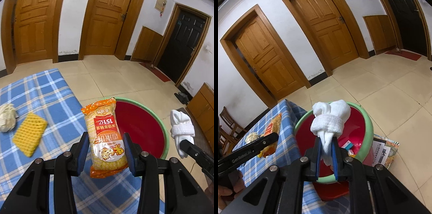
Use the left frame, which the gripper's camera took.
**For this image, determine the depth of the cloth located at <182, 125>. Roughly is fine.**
I'd say 13 centimeters.

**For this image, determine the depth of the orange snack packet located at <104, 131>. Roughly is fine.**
I'd say 11 centimeters.

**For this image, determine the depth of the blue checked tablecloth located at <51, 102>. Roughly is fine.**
I'd say 22 centimeters.

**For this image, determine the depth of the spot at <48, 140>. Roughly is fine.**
I'd say 16 centimeters.

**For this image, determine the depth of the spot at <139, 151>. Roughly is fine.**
I'd say 8 centimeters.

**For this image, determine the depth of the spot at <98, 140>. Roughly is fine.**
I'd say 10 centimeters.

